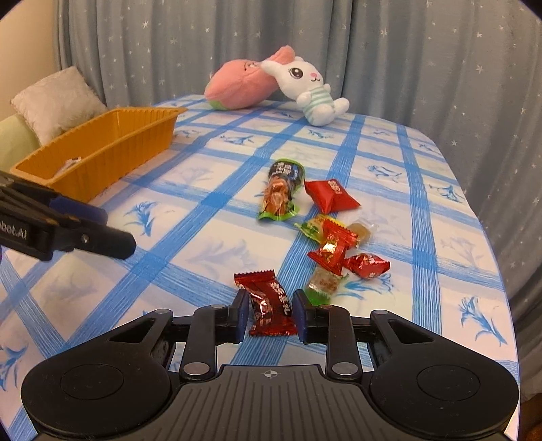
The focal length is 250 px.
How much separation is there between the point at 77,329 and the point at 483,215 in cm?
117.2

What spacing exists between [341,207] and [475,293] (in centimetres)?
17.5

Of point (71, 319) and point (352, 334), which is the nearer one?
point (352, 334)

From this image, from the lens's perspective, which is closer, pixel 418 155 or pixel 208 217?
pixel 208 217

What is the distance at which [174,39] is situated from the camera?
697mm

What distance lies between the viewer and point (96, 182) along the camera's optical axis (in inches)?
10.65

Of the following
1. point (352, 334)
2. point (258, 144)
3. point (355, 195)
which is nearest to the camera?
point (352, 334)

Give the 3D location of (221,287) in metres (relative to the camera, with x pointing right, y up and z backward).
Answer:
(-0.038, -0.041, -0.194)

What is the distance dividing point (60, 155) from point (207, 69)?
0.633 meters

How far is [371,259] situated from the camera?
191 mm

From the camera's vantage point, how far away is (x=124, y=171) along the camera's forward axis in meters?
0.321

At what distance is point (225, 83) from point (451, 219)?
0.515 metres

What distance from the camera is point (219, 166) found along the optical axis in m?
0.345

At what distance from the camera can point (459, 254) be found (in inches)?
8.95

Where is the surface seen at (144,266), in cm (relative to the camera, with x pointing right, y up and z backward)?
(-11.2, -2.8, -20.4)

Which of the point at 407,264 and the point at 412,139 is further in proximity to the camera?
the point at 412,139

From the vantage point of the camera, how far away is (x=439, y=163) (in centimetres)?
41.3

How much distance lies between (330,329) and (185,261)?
6.44 inches

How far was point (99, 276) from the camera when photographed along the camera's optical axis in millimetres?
189

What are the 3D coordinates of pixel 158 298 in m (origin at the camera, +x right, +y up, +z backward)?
(-0.087, -0.050, -0.181)

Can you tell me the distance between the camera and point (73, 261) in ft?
0.652

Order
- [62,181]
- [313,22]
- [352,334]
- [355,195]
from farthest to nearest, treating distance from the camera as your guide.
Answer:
[313,22]
[355,195]
[62,181]
[352,334]

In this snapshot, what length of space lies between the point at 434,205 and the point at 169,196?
348 mm
